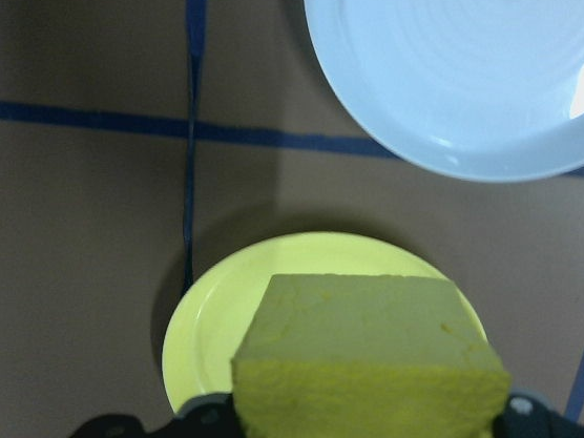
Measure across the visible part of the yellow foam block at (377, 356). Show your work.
Physical size ≈ 6.1 cm
Opposite edges: (235, 356), (497, 356)
Apparent size = 497 − 235 = 262 px
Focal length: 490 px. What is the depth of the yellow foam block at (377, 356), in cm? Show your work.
Depth = focal length × physical size ÷ apparent size = 490 × 6.1 ÷ 262 = 11.4 cm
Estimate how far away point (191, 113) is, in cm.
25.6
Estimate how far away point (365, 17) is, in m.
0.24
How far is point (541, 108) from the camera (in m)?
0.25
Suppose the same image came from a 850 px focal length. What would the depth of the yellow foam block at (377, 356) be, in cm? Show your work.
Depth = focal length × physical size ÷ apparent size = 850 × 6.1 ÷ 262 = 19.8 cm
